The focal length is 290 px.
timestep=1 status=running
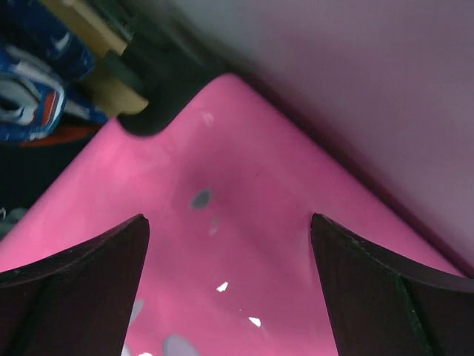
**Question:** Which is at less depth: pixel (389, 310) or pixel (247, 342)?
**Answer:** pixel (389, 310)

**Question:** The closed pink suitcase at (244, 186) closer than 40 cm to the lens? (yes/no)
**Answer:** yes

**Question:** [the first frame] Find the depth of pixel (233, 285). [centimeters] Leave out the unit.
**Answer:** 17.4

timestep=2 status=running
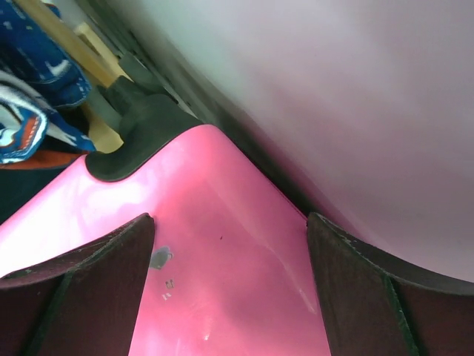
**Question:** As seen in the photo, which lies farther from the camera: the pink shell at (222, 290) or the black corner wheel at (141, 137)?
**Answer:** black corner wheel

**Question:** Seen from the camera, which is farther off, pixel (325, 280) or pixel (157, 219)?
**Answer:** pixel (157, 219)

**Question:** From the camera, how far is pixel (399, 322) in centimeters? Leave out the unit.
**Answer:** 6.6

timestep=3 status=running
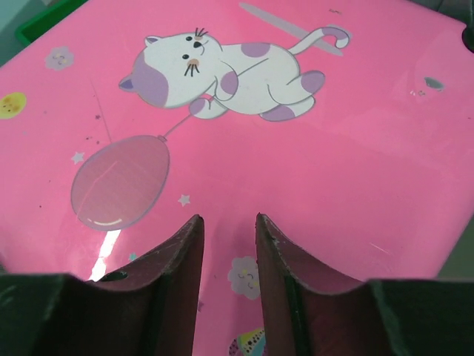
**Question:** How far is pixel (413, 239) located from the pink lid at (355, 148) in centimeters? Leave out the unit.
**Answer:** 6.6

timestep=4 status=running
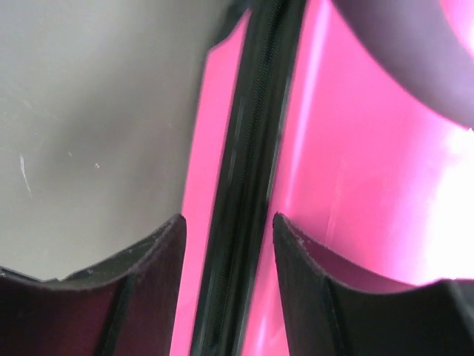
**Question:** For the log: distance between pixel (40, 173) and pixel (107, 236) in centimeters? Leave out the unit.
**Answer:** 7.4

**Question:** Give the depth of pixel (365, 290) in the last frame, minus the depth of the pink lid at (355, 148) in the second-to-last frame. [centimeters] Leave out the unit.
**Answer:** -13.4

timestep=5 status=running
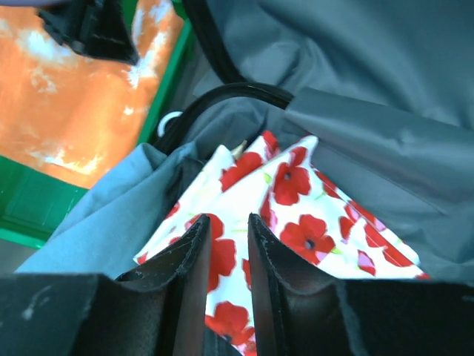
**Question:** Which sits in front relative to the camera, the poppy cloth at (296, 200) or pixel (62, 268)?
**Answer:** pixel (62, 268)

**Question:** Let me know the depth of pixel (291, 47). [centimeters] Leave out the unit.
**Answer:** 32.0

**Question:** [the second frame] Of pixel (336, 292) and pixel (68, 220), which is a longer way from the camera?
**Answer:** pixel (68, 220)

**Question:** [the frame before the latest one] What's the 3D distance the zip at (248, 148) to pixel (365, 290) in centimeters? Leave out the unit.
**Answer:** 10.9

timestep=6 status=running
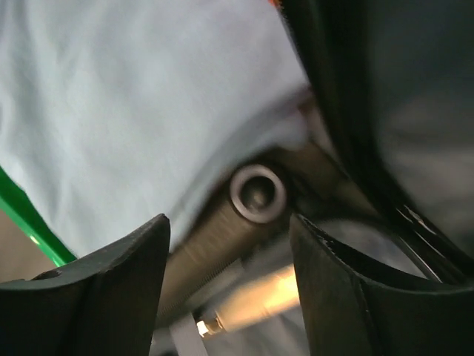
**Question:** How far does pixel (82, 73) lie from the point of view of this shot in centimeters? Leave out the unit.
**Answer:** 22.3

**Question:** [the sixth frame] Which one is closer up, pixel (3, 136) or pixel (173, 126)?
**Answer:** pixel (173, 126)

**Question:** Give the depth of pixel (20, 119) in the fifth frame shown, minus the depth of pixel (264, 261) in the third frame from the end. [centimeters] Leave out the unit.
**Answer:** 22.1

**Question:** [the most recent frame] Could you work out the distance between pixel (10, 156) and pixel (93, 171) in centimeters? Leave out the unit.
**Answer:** 6.6

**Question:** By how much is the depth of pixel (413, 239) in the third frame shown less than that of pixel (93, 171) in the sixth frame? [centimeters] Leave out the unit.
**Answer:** 4.6

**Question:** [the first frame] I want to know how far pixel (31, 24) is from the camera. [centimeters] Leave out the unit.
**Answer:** 20.2

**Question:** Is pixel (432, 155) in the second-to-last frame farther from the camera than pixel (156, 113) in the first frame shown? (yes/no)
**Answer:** yes

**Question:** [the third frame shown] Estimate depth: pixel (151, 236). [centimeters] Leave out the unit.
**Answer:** 18.0

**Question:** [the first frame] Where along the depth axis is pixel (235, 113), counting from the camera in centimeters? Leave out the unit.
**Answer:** 18.2

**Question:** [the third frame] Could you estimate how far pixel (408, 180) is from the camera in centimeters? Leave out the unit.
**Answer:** 18.3

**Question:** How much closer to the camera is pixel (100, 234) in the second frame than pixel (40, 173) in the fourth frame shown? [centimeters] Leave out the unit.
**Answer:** 6.8

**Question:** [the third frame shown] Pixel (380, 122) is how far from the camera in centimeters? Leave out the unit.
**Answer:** 20.1

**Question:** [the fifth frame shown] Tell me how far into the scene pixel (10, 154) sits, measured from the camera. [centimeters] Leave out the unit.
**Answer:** 37.3

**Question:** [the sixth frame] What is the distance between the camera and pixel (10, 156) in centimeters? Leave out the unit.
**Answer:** 21.8

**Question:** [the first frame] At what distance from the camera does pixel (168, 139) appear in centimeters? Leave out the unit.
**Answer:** 18.5

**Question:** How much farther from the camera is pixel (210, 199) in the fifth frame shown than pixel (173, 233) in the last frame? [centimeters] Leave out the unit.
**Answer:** 7.2

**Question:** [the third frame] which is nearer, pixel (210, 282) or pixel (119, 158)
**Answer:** pixel (210, 282)

